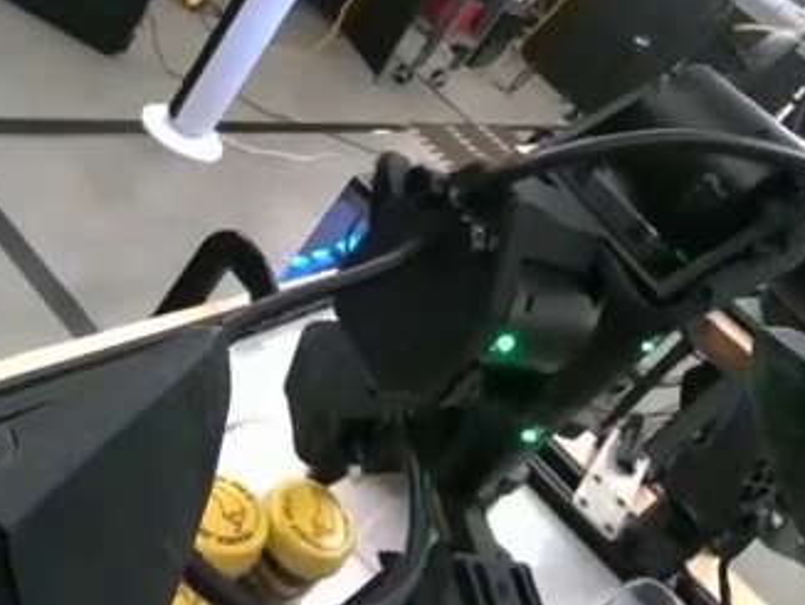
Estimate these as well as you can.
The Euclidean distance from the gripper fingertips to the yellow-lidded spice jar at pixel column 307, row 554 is 0.30 m.
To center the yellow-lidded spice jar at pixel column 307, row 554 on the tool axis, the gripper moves 0.07 m to the left and 0.21 m down.
